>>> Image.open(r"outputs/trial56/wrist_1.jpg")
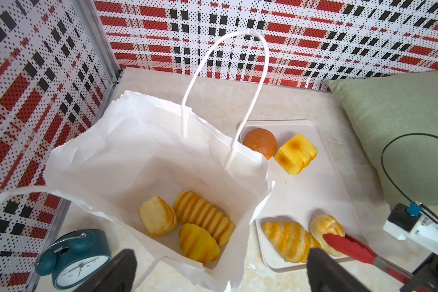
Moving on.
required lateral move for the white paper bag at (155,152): left
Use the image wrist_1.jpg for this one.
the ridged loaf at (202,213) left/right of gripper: left
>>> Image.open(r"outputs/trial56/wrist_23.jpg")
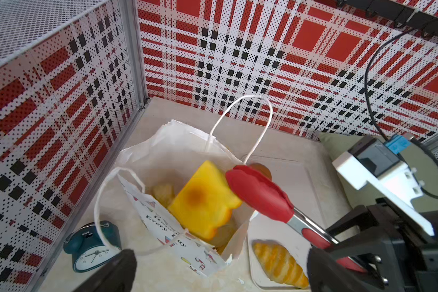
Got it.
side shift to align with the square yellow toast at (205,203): 2 cm to the left
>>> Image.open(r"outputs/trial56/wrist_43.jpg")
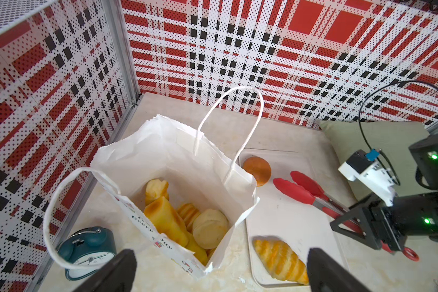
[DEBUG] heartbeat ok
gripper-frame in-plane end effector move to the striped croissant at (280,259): 14 cm to the right / 30 cm down
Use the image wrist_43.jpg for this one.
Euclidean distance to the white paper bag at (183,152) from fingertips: 26 cm
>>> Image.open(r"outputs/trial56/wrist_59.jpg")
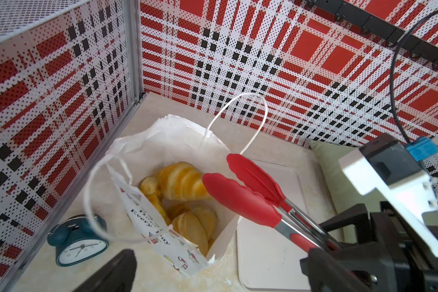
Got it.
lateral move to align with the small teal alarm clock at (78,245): 27 cm to the left
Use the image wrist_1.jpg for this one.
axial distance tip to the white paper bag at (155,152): 24 cm
